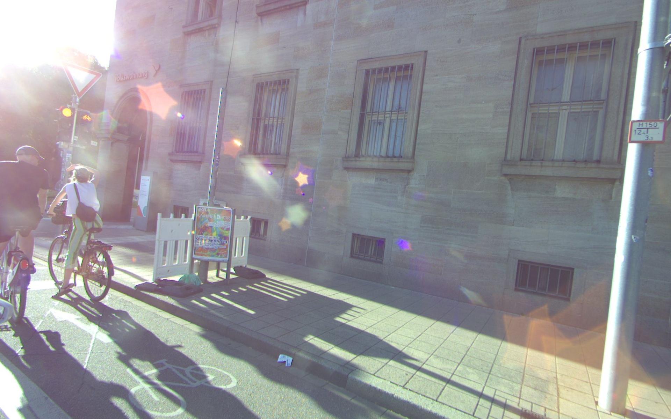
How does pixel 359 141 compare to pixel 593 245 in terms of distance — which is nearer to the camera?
pixel 593 245

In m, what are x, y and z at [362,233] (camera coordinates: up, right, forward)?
(-0.31, 0.57, 7.64)

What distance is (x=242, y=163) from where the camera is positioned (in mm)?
9584

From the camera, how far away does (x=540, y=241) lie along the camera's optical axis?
19.3 ft

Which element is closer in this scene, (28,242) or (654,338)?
(28,242)

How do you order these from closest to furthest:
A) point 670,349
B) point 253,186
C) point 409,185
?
point 670,349 < point 409,185 < point 253,186

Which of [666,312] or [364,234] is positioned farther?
[364,234]

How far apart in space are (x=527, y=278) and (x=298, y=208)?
514cm

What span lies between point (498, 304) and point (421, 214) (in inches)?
83.2

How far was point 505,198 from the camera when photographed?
6.22 meters

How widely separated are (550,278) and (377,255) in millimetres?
3229

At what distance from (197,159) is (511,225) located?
28.9 ft

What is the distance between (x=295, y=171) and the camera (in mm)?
8696

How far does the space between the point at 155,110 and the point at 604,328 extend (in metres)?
13.5

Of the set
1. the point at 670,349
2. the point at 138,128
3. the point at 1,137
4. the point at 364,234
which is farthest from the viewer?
the point at 1,137

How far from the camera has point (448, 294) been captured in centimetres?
660

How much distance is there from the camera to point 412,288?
697 cm

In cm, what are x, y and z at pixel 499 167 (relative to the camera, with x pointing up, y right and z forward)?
(90, 296, 628)

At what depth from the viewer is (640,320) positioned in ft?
10.1

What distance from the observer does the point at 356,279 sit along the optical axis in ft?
24.7

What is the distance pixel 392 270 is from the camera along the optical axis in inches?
284

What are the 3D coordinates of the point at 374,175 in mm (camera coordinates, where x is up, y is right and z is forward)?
(928, 818, 7584)

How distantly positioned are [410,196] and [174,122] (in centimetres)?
854
